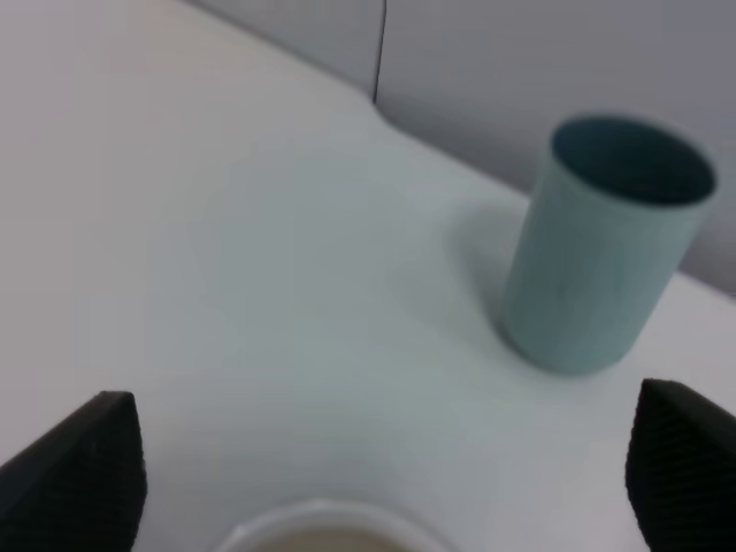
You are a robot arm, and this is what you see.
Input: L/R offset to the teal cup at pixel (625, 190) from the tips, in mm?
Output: Should be 122 mm to the right.
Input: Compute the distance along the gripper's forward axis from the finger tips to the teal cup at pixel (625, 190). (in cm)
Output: It's 21.3 cm.
